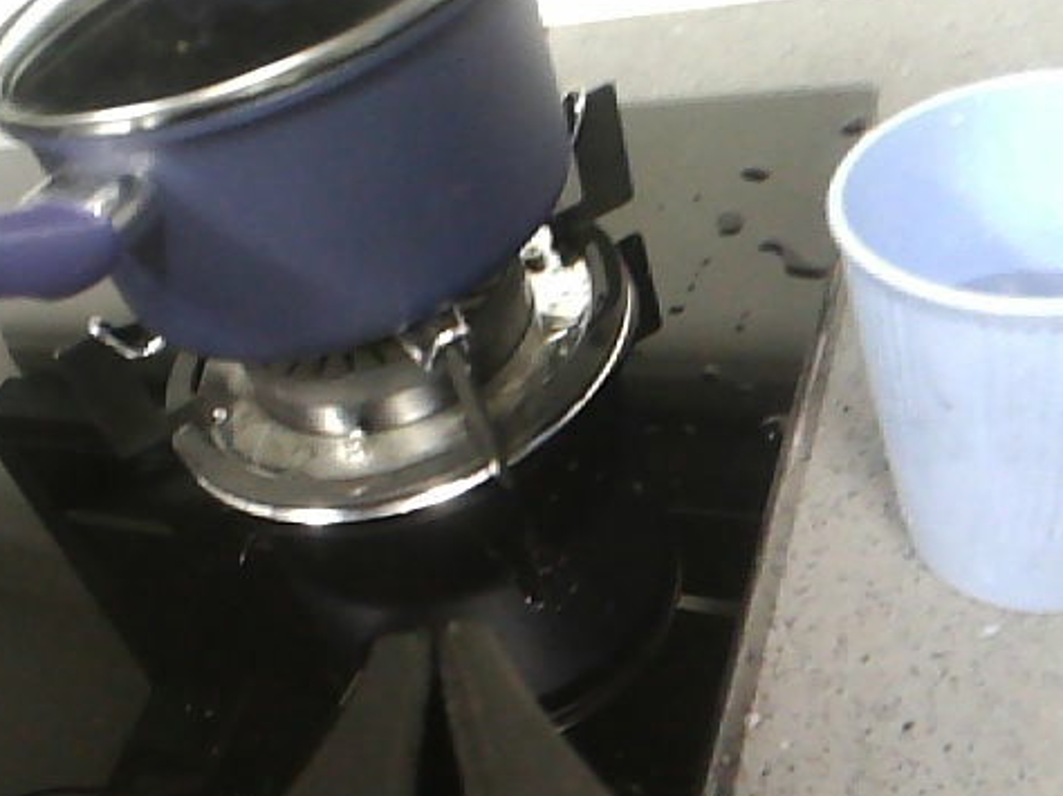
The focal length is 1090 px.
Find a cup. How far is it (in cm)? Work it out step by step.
Pixel: (990, 216)
Endpoints: (990, 81), (990, 602)
Span in pixels = 602 - 81 = 521 px
Real span ≈ 12.1 cm
Distance from the camera = focal length × real span / span in pixels = 1090 × 12.1 / 521 = 25.3 cm
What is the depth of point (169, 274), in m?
0.295
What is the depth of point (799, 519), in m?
0.307
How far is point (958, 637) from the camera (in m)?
0.267
